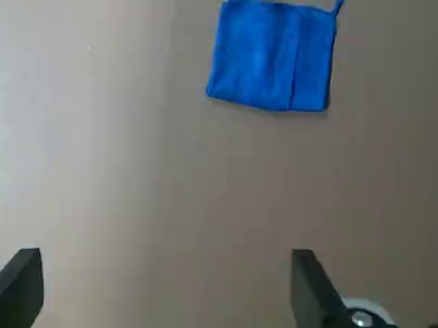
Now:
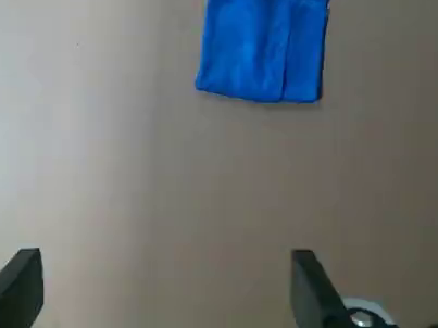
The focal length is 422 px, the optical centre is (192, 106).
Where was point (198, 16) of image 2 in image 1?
[210, 25]
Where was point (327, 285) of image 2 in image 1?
on the gripper
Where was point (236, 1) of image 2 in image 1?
[248, 11]
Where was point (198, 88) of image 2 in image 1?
[208, 95]
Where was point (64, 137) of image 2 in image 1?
[75, 139]
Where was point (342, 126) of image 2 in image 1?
[348, 136]
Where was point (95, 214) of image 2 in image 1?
[102, 216]
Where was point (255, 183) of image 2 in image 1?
[262, 189]
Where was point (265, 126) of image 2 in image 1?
[273, 134]
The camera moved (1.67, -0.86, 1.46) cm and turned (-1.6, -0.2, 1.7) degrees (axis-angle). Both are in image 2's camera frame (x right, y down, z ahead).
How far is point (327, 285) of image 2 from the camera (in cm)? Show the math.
Match in image 1: it moves with the camera, so can't triangulate
Depth ≈ 11.2 cm
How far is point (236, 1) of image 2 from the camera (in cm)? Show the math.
Match in image 1: (248, 11)
Lens distortion: small
Corrected for the turn = (248, 11) rotated by (1.6, 0.2, -1.7) degrees = (247, -3)
Disparity in x = 247 − 236 = 11 px
Pixels from centre = 247 − 192 = 55 px
Depth = (focal length × move right − pixels from centre × move ahead) ÷ disparity = (422 × 1.67 − 55 × 1.46) ÷ 11 = (704.74 − 80.3) ÷ 11 = 624.44 ÷ 11 = 56.8 cm
